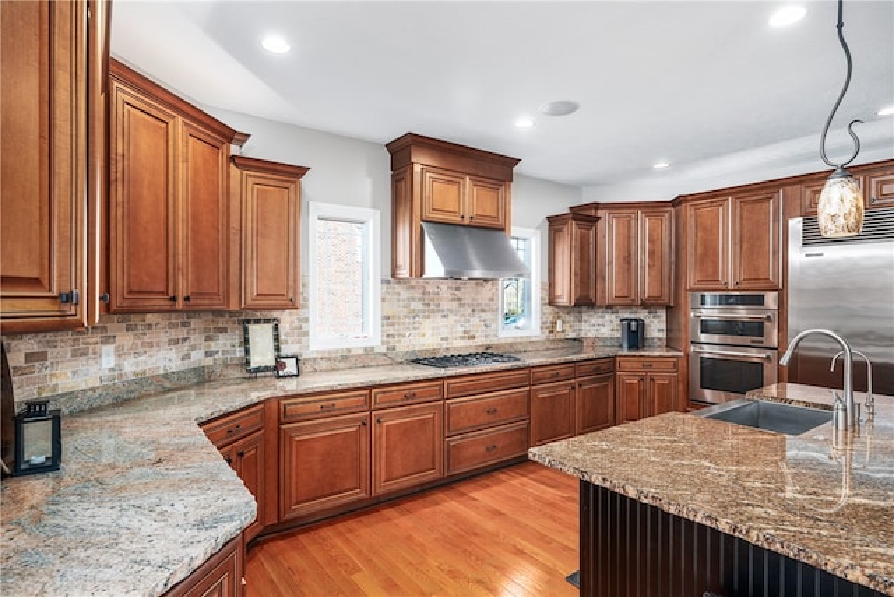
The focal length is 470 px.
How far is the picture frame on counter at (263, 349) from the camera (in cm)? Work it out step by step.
Opposite edges: (261, 318), (261, 372)
Real size ≈ 38.3 cm
Size in the image = 372 - 318 = 54 px
Distance = focal length × real size / size in the image = 470 × 38.3 / 54 = 333.4 cm
